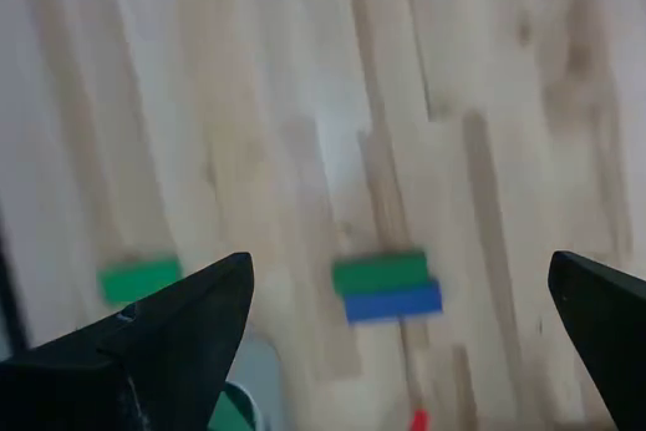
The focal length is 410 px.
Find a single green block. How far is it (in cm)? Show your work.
Location: (140, 282)
Opposite edges: (102, 292), (177, 262)
Apparent size = √((177 - 102)² + (292 - 262)²) = 81 px
True size ≈ 6.4 cm
Distance from the camera = focal length × true size / apparent size = 410 × 6.4 / 81 = 32.4 cm
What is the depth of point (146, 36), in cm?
31.7
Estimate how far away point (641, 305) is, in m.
0.076
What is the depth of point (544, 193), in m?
0.319
